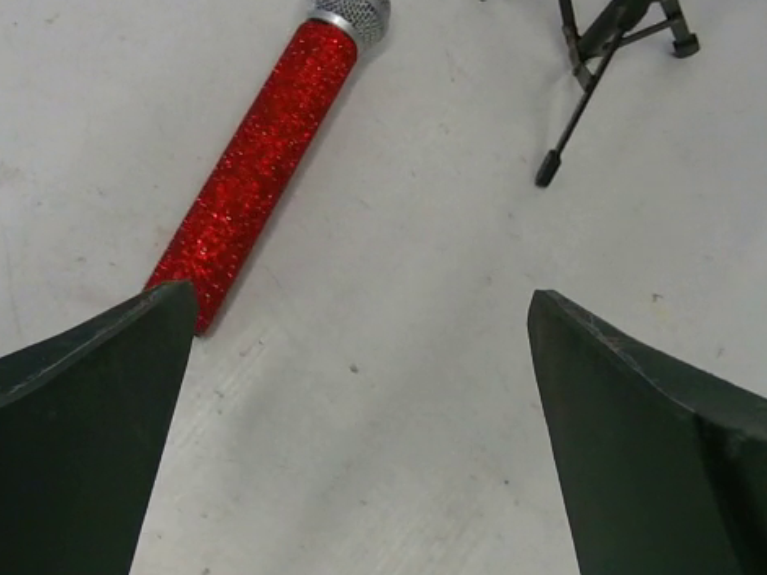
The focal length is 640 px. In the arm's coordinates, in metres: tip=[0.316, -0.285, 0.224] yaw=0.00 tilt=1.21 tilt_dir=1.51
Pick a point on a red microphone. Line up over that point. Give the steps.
Red microphone: pixel (261, 155)
Going straight down, the gripper lands at: (315, 377)
Error right in the picture ≈ -0.035 m
Error up in the picture ≈ 0.111 m
Picture right, in the arm's axes = (cos(yaw), sin(yaw)) = (cos(0.00), sin(0.00)) = (1.000, 0.000)
Picture up, in the arm's axes = (-sin(yaw), cos(yaw)) = (0.000, 1.000)
Move = error right * picture right + error up * picture up = -0.035 * (1.000, 0.000) + 0.111 * (0.000, 1.000) = (-0.035, 0.111) m
New position = tip + move = (0.316, -0.285) + (-0.035, 0.111) = (0.281, -0.174) m
Length of the move = sqrt((-0.035)^2 + 0.111^2) = 0.116 m
Already lined up (within 0.02 m)? 0.116 >= 0.02, so no
